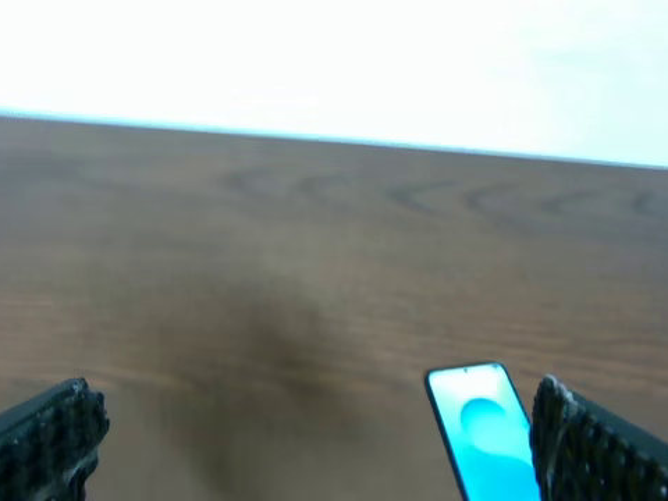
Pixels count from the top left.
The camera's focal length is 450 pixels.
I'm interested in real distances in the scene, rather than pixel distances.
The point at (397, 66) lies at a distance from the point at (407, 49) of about 2.2 centimetres.
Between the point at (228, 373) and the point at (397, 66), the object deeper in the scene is the point at (397, 66).
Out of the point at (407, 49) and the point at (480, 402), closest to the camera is the point at (480, 402).
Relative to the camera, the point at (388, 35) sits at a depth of 50.4 centimetres.
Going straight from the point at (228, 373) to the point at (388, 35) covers 39.5 centimetres.
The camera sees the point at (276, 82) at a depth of 53.5 centimetres.
